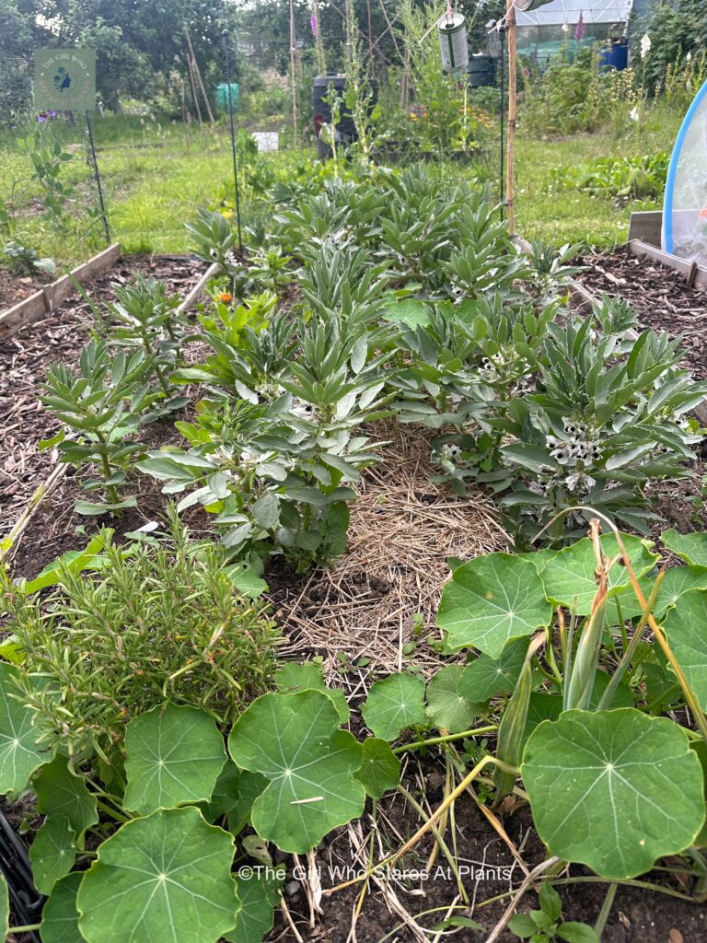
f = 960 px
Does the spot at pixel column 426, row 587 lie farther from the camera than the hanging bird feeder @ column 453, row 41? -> no
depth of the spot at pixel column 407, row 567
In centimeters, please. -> 189.3 centimeters
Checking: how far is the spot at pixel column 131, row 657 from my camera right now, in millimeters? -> 1365 millimeters
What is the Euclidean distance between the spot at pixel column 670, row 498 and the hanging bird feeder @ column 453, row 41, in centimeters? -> 235.9 centimeters
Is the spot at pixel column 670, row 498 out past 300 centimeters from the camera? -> no
